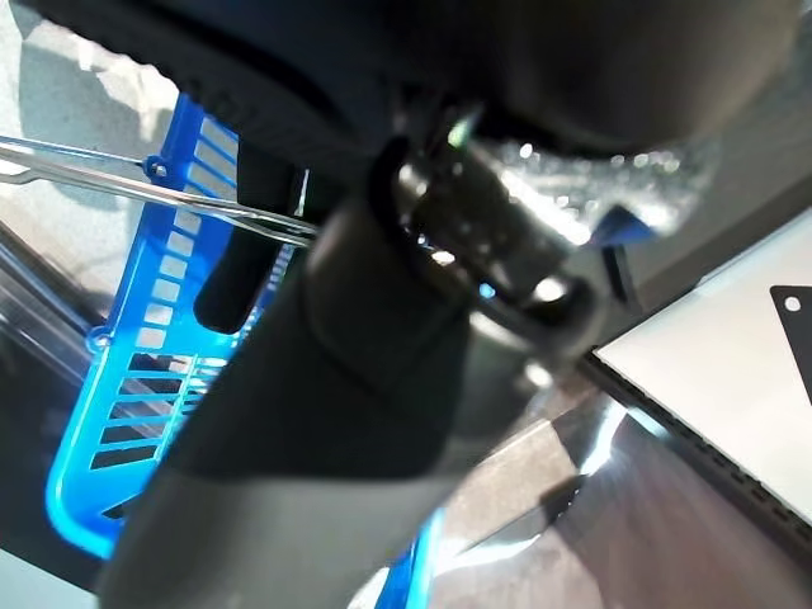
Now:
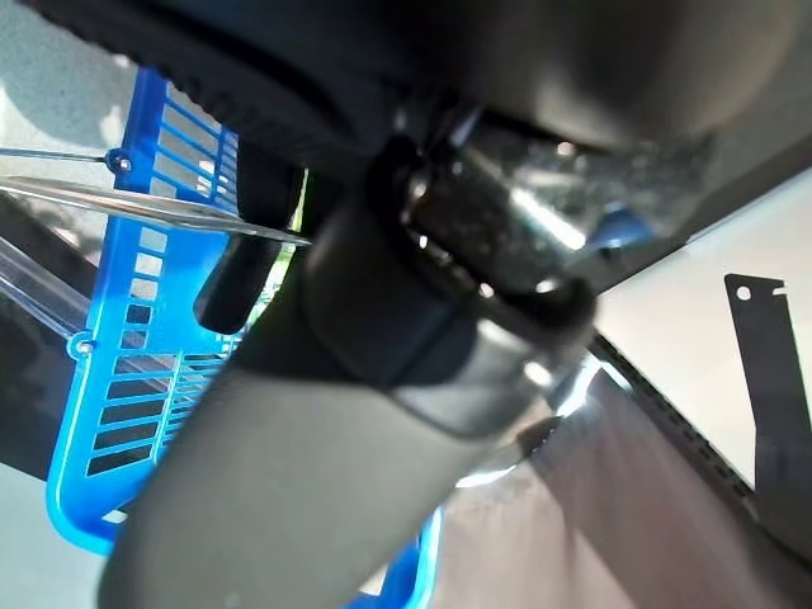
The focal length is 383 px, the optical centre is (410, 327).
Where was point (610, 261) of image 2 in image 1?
[625, 301]
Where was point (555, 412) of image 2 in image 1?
[579, 470]
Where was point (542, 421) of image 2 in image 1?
[565, 481]
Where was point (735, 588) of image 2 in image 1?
out of view
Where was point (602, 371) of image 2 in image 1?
[628, 418]
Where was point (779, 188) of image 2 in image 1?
[780, 231]
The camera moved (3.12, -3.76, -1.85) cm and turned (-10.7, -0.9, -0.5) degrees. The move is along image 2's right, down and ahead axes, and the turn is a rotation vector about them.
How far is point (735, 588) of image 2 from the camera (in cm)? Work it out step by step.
Match in image 1: out of view, so can't triangulate
Depth by eye ~ 46.1 cm
